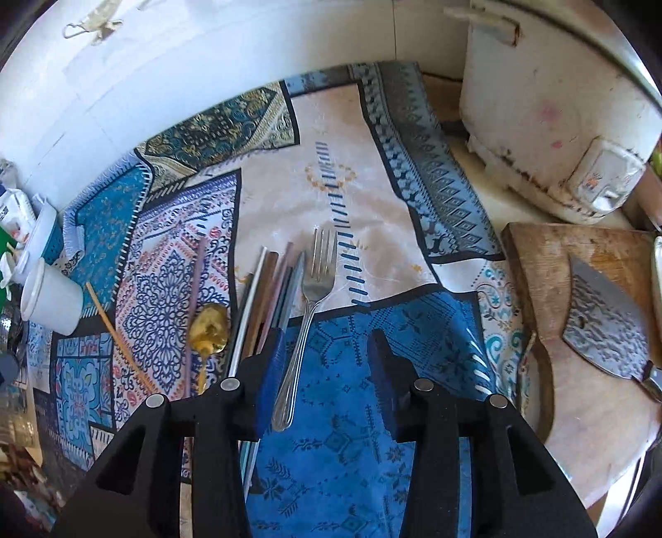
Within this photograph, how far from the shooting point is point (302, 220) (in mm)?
233

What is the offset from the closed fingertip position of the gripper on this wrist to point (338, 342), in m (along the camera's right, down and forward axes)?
(0.010, 0.014, 0.054)

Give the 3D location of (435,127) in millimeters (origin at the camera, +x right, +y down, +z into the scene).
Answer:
(126, -164, 233)

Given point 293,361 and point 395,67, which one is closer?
point 293,361

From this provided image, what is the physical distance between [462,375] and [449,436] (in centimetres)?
11.4

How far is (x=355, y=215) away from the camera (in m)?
0.223

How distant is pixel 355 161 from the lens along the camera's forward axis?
26.2 centimetres

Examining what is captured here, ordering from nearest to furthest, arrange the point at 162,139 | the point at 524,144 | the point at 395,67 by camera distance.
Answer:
the point at 524,144 < the point at 395,67 < the point at 162,139

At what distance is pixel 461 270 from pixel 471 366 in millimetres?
81

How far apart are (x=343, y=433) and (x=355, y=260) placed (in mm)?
134

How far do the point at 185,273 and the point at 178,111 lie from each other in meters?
0.239

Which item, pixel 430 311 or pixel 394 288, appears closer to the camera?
pixel 430 311

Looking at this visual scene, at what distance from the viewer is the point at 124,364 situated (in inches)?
7.86

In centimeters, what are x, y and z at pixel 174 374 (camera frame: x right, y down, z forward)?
(-13.5, 9.1, 18.9)

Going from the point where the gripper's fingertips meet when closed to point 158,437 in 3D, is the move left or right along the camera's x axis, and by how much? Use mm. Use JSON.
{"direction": "left", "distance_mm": 47}

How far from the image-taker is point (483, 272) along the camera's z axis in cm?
18.0

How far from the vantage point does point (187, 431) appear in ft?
0.204

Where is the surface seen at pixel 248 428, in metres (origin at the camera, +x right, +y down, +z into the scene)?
(-0.022, 0.046, 0.063)

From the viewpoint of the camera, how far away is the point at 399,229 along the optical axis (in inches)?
8.22

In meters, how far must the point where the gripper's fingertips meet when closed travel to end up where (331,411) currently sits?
0.069

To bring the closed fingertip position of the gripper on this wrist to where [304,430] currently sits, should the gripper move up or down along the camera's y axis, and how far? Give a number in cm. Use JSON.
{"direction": "down", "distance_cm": 7.6}

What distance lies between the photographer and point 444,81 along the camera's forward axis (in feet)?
0.803

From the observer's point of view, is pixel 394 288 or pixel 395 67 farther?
pixel 395 67

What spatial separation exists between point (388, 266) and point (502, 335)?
0.364 feet

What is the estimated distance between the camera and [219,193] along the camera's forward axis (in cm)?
27.5

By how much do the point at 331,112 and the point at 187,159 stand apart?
0.728 feet

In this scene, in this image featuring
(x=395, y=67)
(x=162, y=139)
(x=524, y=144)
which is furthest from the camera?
(x=162, y=139)
